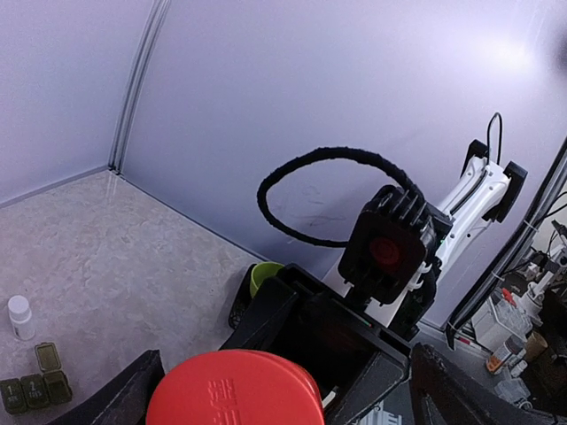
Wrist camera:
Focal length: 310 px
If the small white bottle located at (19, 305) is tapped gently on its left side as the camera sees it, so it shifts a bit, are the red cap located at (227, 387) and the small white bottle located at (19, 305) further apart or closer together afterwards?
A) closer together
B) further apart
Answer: A
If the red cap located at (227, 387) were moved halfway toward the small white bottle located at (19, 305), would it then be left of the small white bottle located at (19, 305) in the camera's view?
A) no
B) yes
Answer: A
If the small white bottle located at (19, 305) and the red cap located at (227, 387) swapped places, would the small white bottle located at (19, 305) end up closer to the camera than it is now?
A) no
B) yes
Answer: B
